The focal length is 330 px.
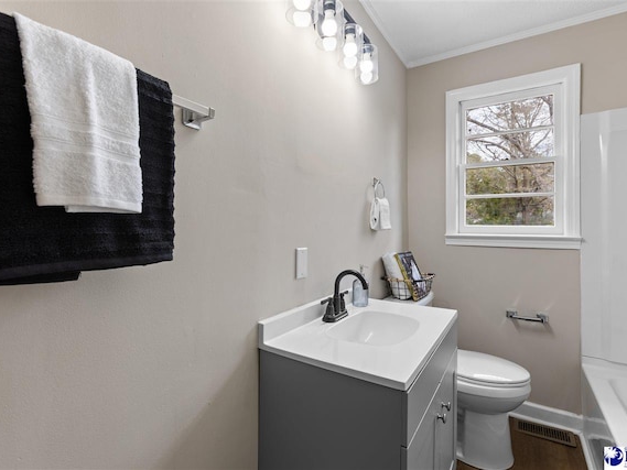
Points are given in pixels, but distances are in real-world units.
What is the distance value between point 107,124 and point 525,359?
8.06 ft

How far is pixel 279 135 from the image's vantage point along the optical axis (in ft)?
3.86

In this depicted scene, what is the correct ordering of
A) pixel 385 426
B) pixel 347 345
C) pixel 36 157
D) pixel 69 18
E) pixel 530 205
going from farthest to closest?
pixel 530 205
pixel 347 345
pixel 385 426
pixel 69 18
pixel 36 157

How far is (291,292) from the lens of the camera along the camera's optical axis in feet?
4.10

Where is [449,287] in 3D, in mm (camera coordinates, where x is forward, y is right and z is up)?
(2313, 965, -375)

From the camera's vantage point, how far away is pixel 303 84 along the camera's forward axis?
1.30 metres

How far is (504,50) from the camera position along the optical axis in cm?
214

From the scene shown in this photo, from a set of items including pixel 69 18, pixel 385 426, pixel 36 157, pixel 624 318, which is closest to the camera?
pixel 36 157

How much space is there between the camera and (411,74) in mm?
2462

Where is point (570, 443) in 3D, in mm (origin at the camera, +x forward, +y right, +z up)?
(1806, 1438, -1165)

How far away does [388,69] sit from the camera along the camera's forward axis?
2.14 meters

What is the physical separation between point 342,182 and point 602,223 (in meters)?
1.53

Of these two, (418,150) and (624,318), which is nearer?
(624,318)

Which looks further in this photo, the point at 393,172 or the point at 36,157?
the point at 393,172

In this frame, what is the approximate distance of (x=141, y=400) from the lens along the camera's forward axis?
0.79 metres

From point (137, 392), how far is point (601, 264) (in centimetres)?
231

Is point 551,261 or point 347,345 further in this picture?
point 551,261

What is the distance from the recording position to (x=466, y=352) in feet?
6.54

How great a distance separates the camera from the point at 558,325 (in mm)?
1959

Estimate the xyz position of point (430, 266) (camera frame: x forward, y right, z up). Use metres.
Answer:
(2.39, 0.86, -0.23)

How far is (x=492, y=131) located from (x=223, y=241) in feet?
6.85

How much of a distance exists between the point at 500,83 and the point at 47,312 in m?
2.57

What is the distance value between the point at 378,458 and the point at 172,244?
74cm
